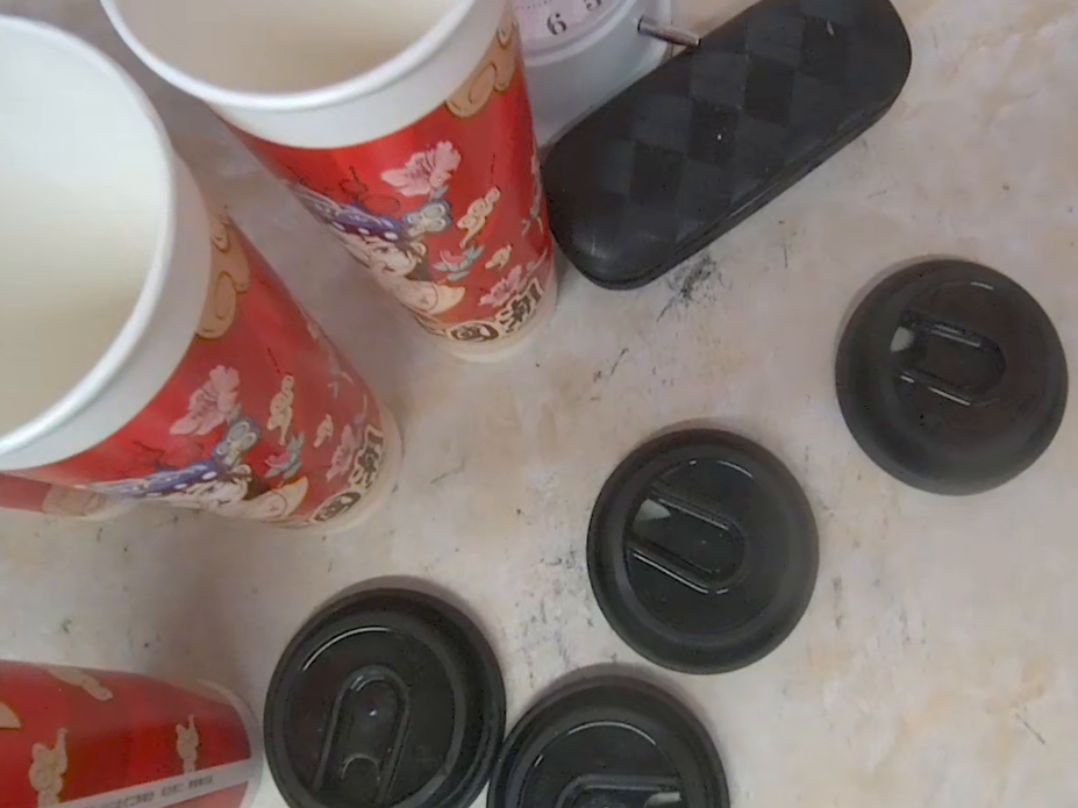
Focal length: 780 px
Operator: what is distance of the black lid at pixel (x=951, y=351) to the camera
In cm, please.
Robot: About 30.2 cm.
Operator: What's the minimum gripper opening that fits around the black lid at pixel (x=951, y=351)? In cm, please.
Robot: About 8.7 cm.
